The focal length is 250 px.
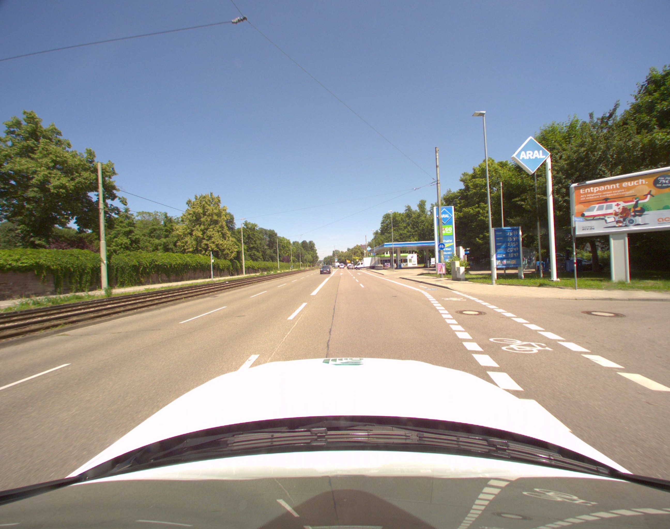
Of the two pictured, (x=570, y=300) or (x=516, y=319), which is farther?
(x=570, y=300)

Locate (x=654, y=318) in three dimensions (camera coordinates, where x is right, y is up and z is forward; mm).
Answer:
(7934, -1394, 6327)

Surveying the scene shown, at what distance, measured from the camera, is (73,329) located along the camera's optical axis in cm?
687

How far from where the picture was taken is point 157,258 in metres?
27.2

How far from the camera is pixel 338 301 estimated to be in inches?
400

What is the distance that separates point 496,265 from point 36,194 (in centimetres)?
3393

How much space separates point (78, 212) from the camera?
20578 millimetres

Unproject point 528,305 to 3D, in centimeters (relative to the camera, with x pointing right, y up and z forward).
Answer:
(641, -143, 848)

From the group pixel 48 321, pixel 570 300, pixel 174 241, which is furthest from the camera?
pixel 174 241

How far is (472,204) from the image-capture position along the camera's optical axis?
36.2 m

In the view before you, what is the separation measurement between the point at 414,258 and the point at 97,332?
77.5 m

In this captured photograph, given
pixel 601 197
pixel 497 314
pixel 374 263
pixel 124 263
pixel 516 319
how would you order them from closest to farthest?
pixel 516 319 → pixel 497 314 → pixel 601 197 → pixel 124 263 → pixel 374 263

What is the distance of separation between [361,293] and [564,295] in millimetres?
8650

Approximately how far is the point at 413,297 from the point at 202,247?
43256 mm

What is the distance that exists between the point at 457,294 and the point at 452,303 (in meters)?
3.78

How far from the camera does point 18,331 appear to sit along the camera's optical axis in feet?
22.9

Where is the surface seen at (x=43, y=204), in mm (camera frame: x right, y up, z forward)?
(-23153, 4535, 19615)

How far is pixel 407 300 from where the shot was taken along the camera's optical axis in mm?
10207

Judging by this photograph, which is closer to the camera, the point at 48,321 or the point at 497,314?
the point at 497,314

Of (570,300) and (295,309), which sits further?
(570,300)

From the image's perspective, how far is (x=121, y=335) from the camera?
5926mm

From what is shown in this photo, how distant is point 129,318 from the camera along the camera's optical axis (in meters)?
8.29

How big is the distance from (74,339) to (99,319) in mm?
3188
